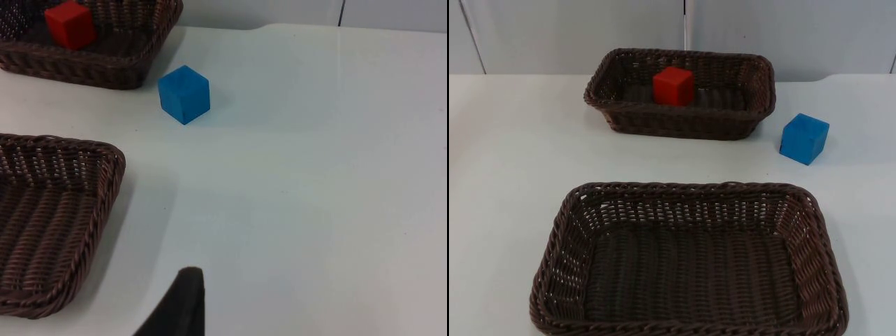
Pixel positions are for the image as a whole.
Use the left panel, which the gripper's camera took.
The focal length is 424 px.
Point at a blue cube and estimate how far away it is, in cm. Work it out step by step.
Location: (183, 94)
Edges: (172, 72), (198, 116)
Size in the image = sqrt((198 - 172)^2 + (116 - 72)^2) = 51 px
True size: about 6.6 cm
Distance = focal length * true size / size in the image = 424 * 6.6 / 51 = 54.9 cm
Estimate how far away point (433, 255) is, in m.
0.437
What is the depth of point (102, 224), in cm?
40.4
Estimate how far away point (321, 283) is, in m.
0.419
